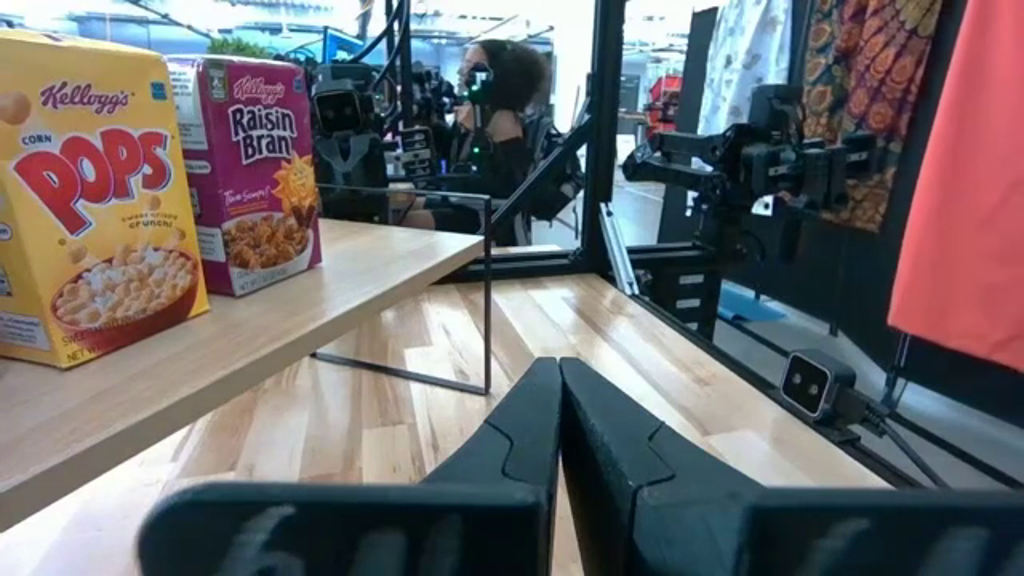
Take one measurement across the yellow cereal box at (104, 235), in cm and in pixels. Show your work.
Physical size ~ 12.7 cm
Edges: (104, 42), (104, 352)
Apparent size = 352 - 42 = 310 px
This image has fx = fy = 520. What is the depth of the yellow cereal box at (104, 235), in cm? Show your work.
Distance = focal length * physical size / apparent size = 520 * 12.7 / 310 = 21.3 cm
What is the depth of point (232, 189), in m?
0.272
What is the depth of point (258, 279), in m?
0.300
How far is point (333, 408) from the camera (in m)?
0.460
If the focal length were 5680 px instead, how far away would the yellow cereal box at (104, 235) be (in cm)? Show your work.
Distance = focal length * physical size / apparent size = 5680 * 12.7 / 310 = 232.7 cm
